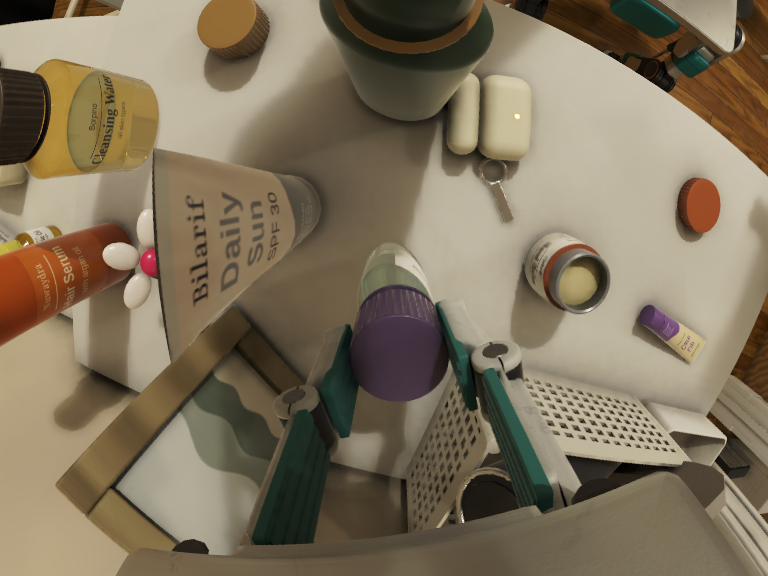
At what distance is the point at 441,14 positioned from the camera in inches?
3.22

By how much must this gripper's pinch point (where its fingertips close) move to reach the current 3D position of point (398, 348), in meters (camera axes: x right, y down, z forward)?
(-0.001, -0.003, -0.011)

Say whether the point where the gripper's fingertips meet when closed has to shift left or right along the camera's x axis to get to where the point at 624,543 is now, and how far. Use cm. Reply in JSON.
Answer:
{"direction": "right", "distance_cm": 2.3}

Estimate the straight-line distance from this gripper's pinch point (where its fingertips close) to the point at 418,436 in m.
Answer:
0.18

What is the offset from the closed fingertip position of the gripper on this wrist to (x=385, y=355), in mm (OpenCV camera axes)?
(-6, 0, -10)

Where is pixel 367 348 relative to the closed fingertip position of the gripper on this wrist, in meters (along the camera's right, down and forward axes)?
(-0.014, -0.003, -0.010)

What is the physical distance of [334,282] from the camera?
27.9 centimetres

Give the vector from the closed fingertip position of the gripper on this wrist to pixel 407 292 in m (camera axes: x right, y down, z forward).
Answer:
(0.005, -0.026, 0.012)

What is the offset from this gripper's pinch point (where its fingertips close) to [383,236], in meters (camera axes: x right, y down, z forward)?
(-0.007, -0.065, 0.099)

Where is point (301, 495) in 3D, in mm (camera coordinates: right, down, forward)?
(-23, 58, 95)

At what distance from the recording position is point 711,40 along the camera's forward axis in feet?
1.28

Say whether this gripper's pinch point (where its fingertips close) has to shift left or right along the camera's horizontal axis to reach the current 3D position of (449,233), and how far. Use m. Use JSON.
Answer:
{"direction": "right", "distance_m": 0.040}

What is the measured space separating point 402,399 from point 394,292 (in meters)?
0.05

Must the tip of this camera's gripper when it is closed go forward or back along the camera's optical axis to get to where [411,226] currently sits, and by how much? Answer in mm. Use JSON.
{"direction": "forward", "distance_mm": 96}

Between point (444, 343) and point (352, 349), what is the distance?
0.127 ft

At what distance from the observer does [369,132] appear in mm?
247

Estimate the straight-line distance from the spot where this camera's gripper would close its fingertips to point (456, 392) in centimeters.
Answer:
12.3

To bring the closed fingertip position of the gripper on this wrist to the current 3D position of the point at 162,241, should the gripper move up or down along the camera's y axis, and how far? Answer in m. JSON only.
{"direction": "up", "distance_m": 0.043}

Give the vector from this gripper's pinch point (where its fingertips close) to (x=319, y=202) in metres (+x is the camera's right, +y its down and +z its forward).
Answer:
(-0.051, -0.088, 0.089)

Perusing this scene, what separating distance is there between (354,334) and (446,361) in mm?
41
